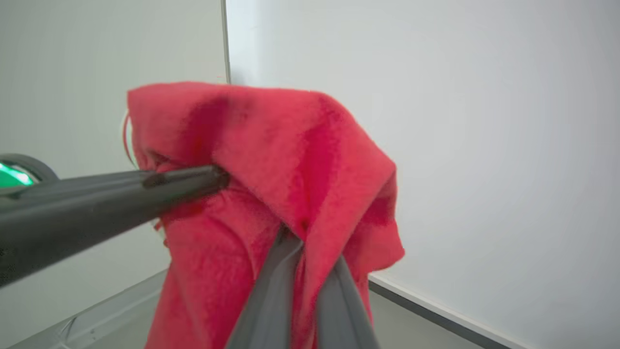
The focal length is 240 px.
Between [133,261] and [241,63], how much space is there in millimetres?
788

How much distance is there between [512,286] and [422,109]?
0.484 meters

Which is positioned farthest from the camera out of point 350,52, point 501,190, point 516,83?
point 350,52

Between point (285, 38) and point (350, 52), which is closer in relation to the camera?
point (350, 52)

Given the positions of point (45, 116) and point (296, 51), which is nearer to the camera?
point (45, 116)

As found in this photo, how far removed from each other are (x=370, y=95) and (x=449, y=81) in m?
0.193

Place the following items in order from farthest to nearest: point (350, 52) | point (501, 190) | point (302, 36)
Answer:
point (302, 36)
point (350, 52)
point (501, 190)

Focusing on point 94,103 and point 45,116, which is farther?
point 94,103

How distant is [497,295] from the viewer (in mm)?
583

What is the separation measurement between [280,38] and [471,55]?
569 millimetres

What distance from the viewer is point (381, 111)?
2.080ft

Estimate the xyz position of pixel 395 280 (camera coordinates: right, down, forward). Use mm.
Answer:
(284, 287, 776)

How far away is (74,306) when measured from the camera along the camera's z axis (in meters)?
0.506

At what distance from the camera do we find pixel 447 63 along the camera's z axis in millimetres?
504

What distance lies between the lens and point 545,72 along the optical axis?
1.336ft

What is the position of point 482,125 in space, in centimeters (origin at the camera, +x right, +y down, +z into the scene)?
(37.5, -14.7, 49.9)

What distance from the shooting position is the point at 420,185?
0.628 meters

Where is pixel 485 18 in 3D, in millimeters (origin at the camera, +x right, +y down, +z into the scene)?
(345, -343, 437)

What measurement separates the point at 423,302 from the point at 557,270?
13.53 inches

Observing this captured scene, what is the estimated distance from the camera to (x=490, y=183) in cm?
52.1

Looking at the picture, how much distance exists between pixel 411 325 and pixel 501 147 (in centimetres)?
51.8

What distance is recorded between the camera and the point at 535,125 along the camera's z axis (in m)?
0.440

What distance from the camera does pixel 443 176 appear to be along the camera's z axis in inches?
22.95
